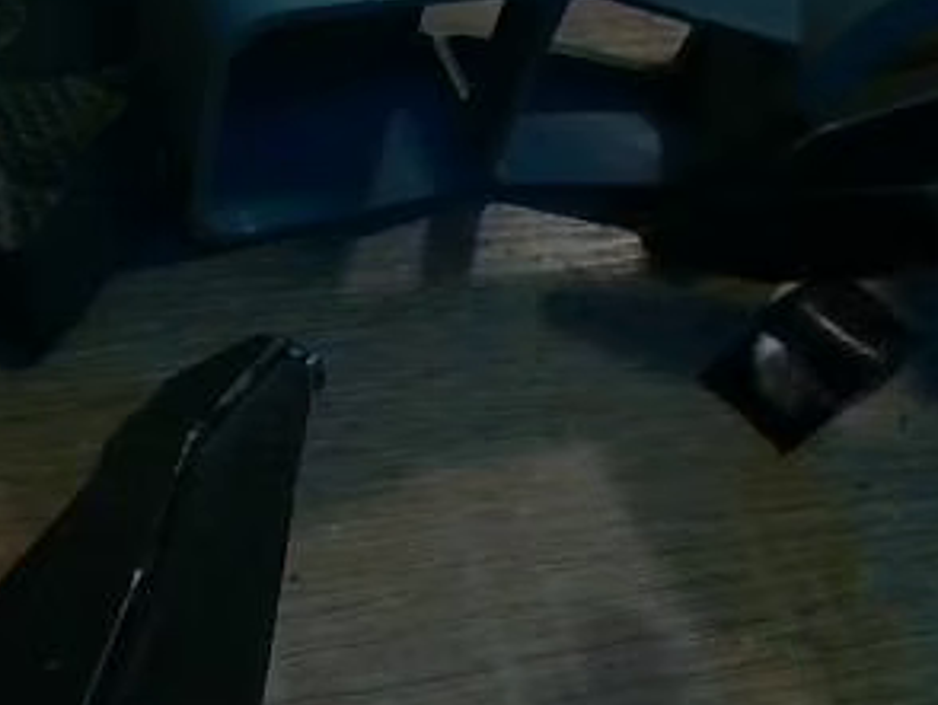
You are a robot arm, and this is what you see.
In reality, the small black scrap at (815,358) is nineteen millimetres wide.
The depth of the small black scrap at (815,358) is one hundred eighty-one millimetres.
